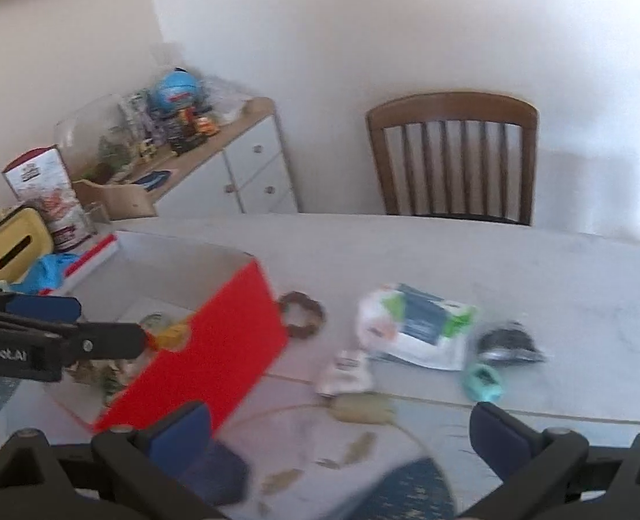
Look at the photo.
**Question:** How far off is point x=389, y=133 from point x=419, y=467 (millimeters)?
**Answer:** around 994 mm

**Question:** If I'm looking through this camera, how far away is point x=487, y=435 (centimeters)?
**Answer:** around 10.4 cm

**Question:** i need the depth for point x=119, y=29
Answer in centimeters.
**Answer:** around 109.4 cm

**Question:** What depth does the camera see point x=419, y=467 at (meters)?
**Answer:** around 0.297 m

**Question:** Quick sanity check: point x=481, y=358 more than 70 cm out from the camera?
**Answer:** no

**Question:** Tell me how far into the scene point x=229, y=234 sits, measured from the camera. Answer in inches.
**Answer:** around 27.0 in

